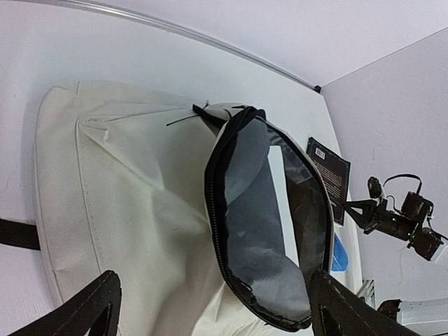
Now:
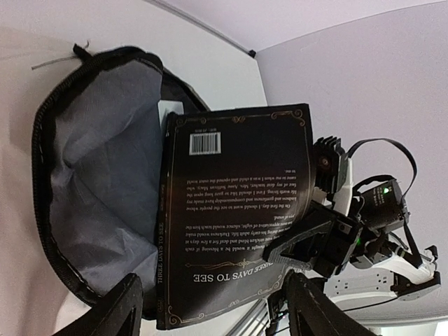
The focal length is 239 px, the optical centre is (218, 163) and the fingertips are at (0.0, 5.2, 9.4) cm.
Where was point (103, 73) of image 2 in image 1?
[239, 133]
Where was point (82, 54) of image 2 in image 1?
[201, 113]
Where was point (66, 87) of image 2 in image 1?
[222, 148]
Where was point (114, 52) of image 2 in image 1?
[241, 114]
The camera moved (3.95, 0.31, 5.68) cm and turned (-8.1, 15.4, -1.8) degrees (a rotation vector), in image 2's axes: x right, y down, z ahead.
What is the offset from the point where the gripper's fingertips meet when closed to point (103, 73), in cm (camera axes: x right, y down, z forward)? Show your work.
Same point in image 1: (239, 133)
Lens distortion: too large to triangulate
Depth ~ 12.9 cm
Right of the camera ~ -7.1 cm
Down from the camera ~ -5.6 cm
Offset = (right, down, depth) - fingertips = (-7.1, -5.6, 12.9) - (0.0, 5.2, 9.4) = (-7.1, -10.8, 3.5) cm
Is that point where the fingertips would close? no
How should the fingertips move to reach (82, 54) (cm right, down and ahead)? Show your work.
Same point in image 1: (201, 113)
Lens distortion: too large to triangulate
Depth ~ 15.7 cm
Right of the camera ~ -10.9 cm
Down from the camera ~ -8.8 cm
Offset = (right, down, depth) - fingertips = (-10.9, -8.8, 15.7) - (0.0, 5.2, 9.4) = (-10.9, -14.0, 6.3) cm
Is that point where the fingertips would close? no
